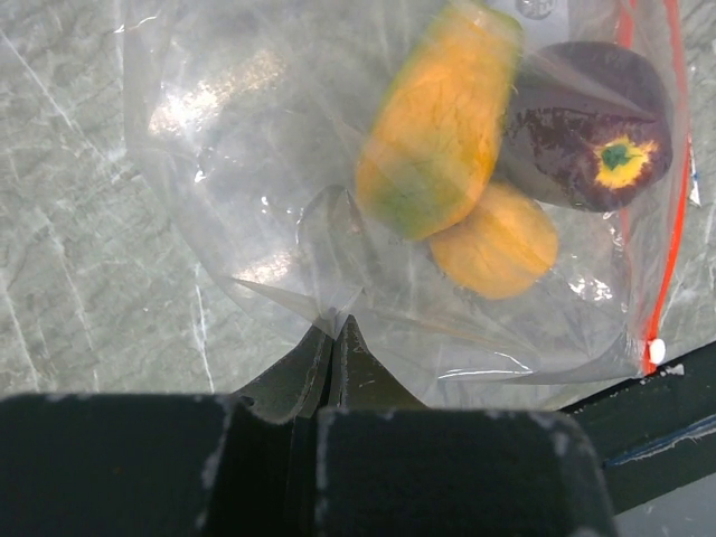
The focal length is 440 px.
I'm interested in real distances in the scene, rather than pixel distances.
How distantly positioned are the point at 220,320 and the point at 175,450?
0.247 m

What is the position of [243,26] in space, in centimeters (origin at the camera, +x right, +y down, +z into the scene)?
(-5.6, -12.1, 21.4)

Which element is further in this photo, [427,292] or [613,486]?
[613,486]

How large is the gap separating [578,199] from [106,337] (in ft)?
0.891

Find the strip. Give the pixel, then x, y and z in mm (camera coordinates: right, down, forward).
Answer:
[680,201], at (204, -44, 272)

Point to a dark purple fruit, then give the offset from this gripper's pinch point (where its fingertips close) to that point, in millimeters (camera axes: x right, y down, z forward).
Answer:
(589,129), offset (105, -78, 36)

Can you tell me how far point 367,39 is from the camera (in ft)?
0.730

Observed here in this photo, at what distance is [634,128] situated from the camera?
0.605ft

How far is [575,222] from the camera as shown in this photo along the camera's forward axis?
254 mm

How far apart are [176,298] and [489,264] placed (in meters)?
0.179

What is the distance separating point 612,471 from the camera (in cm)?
34.4

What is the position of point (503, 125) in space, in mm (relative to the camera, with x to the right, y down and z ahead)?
(65, -64, 191)

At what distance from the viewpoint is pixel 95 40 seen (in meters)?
0.210

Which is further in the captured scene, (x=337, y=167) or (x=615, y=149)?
(x=337, y=167)

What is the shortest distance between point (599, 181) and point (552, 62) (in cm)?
6.0

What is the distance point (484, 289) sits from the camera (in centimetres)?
23.0

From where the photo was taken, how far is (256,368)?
282 mm

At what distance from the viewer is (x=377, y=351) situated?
0.279 meters

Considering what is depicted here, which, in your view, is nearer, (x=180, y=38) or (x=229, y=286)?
(x=180, y=38)
